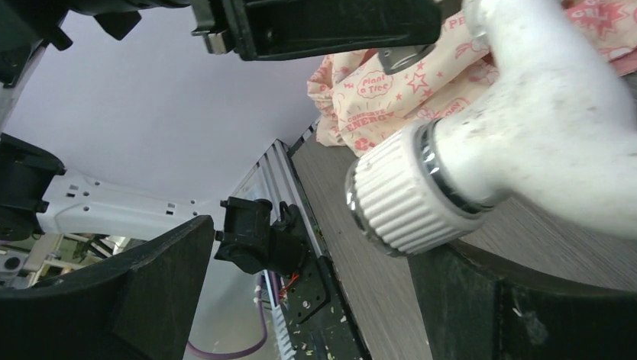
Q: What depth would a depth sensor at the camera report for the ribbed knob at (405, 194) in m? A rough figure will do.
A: The distance between the camera and the ribbed knob at (405, 194) comes out to 0.08 meters.
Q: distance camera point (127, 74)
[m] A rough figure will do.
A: The depth of point (127, 74) is 0.57 meters.
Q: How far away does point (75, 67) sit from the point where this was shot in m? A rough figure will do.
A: From where the picture was taken, point (75, 67) is about 0.54 meters away.
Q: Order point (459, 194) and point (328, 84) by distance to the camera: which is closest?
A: In the depth comparison of point (459, 194) and point (328, 84), the closer one is point (459, 194).
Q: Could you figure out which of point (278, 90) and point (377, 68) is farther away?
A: From the camera's viewpoint, the farther of point (278, 90) and point (377, 68) is point (278, 90).
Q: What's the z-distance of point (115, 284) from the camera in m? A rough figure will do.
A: The depth at point (115, 284) is 0.08 meters.
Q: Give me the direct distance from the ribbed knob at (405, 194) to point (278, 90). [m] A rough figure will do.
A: The actual distance between the ribbed knob at (405, 194) and point (278, 90) is close to 0.64 meters.
